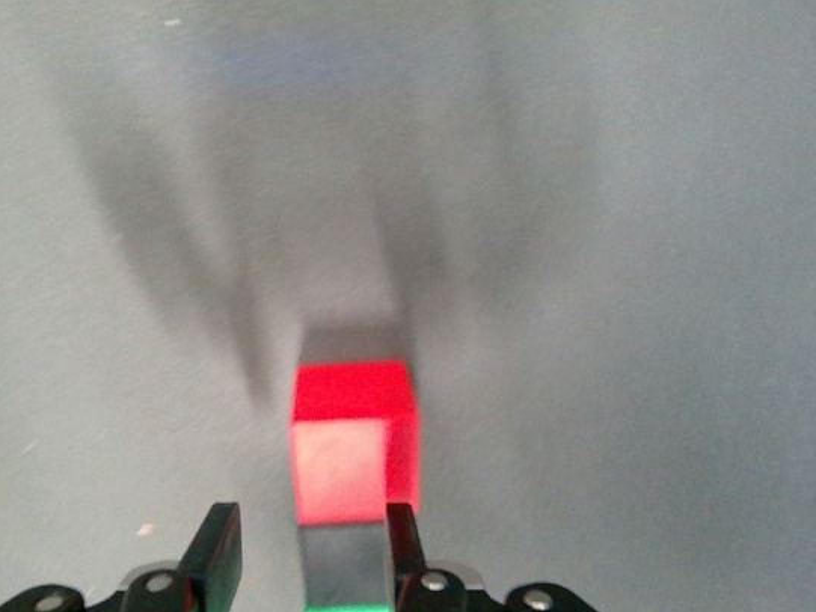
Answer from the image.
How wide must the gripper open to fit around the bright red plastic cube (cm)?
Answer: Around 3.4 cm.
